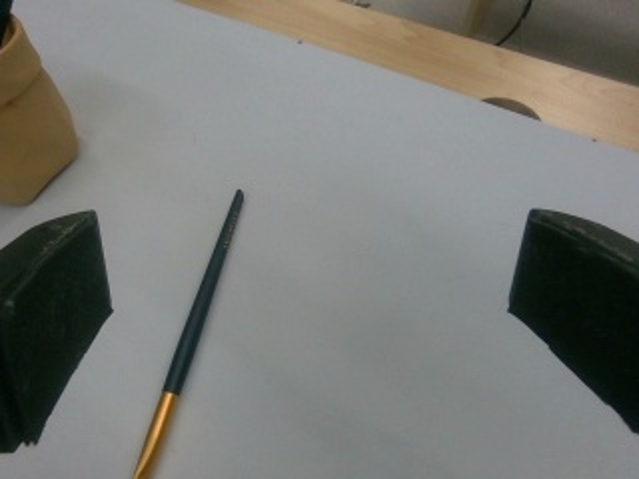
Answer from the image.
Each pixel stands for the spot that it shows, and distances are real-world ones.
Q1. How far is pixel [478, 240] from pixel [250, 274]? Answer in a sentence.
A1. The segment joining pixel [478, 240] and pixel [250, 274] has a length of 11.7 cm.

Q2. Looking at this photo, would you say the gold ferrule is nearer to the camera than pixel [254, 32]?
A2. yes

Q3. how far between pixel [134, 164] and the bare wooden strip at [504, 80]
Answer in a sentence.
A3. The vector from pixel [134, 164] to the bare wooden strip at [504, 80] has a length of 27.0 cm.

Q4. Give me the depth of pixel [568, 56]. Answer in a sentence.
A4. Along the camera's viewing axis, pixel [568, 56] is 151.7 cm out.

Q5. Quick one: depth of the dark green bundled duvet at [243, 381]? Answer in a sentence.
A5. I can't find the dark green bundled duvet in this picture.

